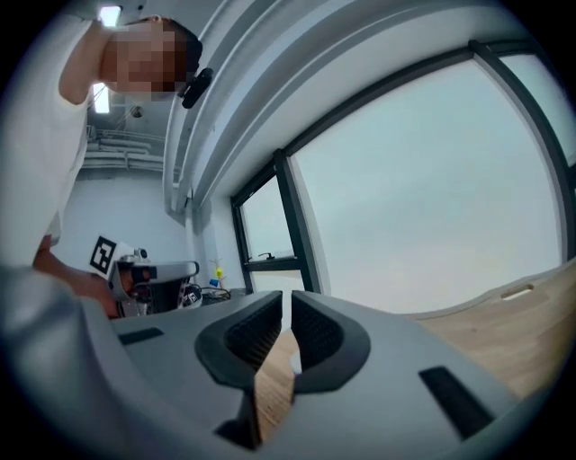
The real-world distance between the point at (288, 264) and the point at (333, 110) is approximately 1133 mm.
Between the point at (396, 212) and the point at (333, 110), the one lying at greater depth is the point at (333, 110).
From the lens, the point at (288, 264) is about 1031 mm away.
